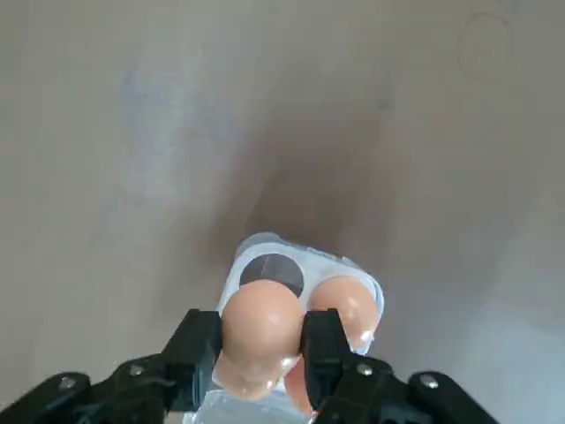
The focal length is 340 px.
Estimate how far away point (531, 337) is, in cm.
28.5
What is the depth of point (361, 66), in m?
0.223
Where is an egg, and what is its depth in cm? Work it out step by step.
Location: (344, 293)
Opposite edges: (321, 283), (373, 331)
Apparent size = √((373 - 321)² + (331 - 283)²) = 71 px
True size ≈ 4.1 cm
Distance = focal length · true size / apparent size = 340 · 4.1 / 71 = 19.6 cm
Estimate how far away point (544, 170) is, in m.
0.256
